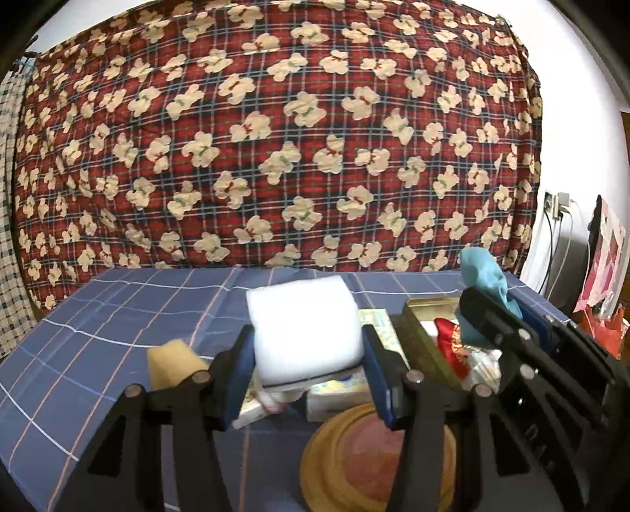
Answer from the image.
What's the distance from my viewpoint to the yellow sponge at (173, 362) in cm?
17.5
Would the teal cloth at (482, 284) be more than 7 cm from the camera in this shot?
yes
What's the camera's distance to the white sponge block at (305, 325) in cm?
11.5
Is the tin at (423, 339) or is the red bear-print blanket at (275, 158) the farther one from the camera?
red bear-print blanket
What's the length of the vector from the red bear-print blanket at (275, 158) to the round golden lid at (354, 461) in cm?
44.8
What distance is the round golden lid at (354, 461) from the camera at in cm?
11.3
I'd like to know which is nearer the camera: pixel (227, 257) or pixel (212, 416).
pixel (212, 416)
